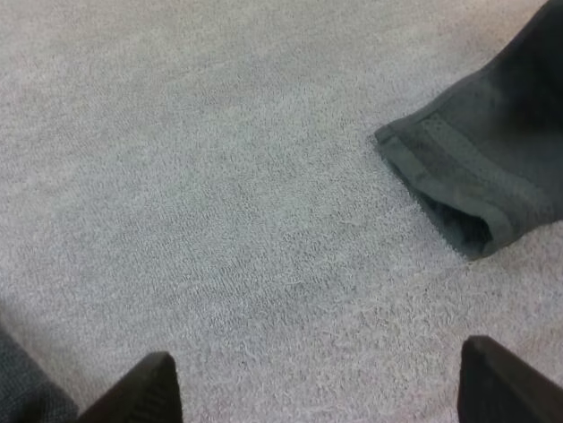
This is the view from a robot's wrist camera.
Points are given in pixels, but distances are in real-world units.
What distance separates pixel (370, 366) from pixel (26, 185)? Round it.
Answer: ~26 centimeters
In this photo, does pixel (26, 185) lie less than 80 centimeters from the point the shot was taken from? Reply YES or NO.
Answer: YES
What is the direct line distance between pixel (533, 92) and pixel (171, 242)? Round it.
Answer: ~31 centimeters
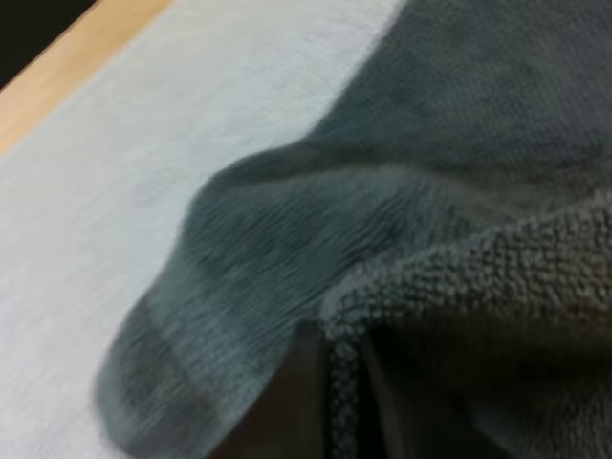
What distance separates pixel (69, 372) from pixel (193, 108)? Round it.
Answer: ~12 centimeters
In this photo, does pixel (8, 101) lie less than 50 centimeters from the point the shot was taken from? Reply YES or NO.
Answer: YES
What is the direct line distance between pixel (255, 185) and pixel (130, 362)? Round it.
Answer: ~7 centimeters
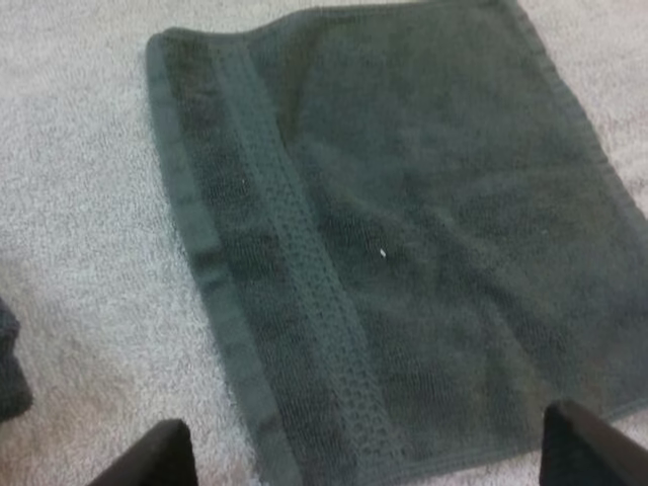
What distance separates pixel (82, 322) from pixel (350, 33)? Round it.
Answer: ~25 centimeters
In this photo, does pixel (82, 322) lie less than 50 centimeters from the point the shot was taken from? Reply YES or NO.
Answer: YES
What is the direct line distance between pixel (68, 208) and pixel (255, 225)? Round it.
Answer: ~9 centimeters
